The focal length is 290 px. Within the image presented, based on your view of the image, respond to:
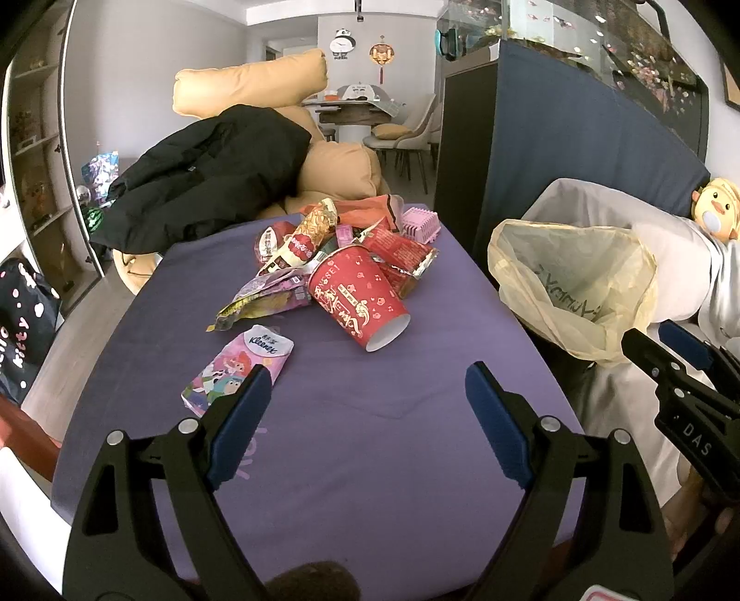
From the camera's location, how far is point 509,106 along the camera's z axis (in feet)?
1.324

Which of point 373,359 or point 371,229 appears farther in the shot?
point 371,229

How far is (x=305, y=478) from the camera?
0.551 ft

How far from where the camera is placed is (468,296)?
12.89 inches

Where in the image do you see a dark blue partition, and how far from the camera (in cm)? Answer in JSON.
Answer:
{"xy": [555, 148], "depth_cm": 44.3}

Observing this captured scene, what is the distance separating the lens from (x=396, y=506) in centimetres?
15.0

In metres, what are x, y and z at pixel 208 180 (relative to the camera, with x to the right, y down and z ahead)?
(-0.354, -0.255, 0.522)

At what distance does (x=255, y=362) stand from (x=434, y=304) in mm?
202

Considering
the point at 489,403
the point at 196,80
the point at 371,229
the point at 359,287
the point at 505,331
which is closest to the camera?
the point at 489,403

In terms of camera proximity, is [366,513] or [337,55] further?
[337,55]

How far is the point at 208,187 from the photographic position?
504 mm

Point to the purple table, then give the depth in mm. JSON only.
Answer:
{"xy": [370, 439], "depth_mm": 194}

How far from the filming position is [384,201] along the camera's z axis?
346 mm

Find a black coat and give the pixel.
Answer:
(204, 176)

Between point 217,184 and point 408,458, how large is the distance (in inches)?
23.59

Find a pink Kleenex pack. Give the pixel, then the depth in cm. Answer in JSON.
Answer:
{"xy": [241, 365], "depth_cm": 23.8}

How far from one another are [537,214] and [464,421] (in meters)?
0.524

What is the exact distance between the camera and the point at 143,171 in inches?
19.70

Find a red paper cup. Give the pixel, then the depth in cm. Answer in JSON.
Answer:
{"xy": [359, 296], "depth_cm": 24.1}

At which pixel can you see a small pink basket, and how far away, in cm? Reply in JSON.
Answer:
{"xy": [419, 224], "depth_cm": 41.5}

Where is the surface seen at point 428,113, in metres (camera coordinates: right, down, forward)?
(0.500, -1.482, 1.937)

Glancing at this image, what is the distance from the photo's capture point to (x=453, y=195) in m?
0.763

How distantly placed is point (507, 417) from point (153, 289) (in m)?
0.491
